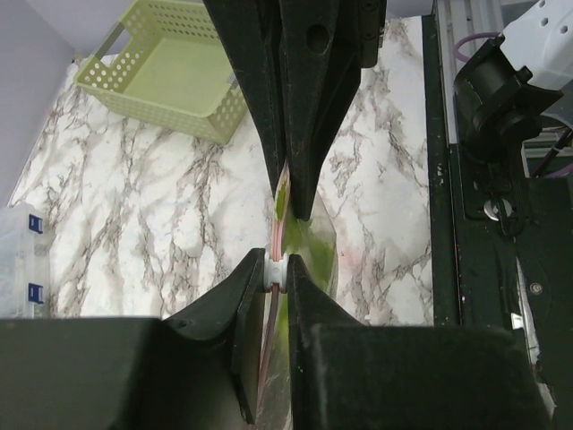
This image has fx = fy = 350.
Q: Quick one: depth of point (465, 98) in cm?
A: 36.3 centimeters
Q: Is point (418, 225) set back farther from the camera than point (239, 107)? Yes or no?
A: no
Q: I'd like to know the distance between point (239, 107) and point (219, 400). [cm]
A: 52.9 centimeters
